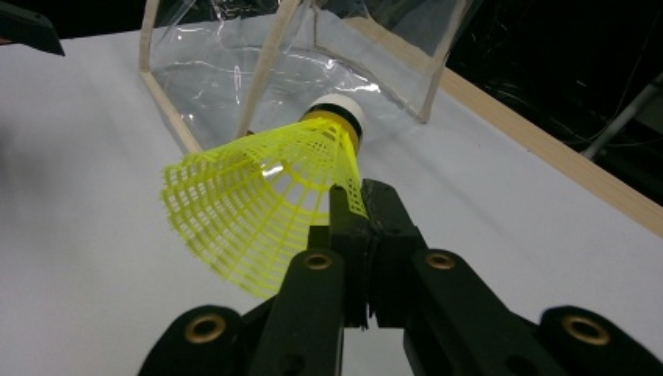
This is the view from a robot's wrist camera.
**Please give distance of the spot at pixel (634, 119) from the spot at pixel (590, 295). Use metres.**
That's roughly 1.462 m.

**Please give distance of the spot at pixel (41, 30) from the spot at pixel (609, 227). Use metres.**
That's roughly 0.476 m.

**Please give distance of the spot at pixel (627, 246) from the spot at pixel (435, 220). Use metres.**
That's roughly 0.180 m.

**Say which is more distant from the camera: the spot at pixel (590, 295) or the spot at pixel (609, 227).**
It would be the spot at pixel (609, 227).

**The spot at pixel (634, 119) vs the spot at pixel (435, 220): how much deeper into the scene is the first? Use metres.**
by 1.011 m

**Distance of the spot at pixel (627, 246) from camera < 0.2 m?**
No.

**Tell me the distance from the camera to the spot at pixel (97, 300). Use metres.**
The camera is 0.209 m from the spot at pixel (97, 300).

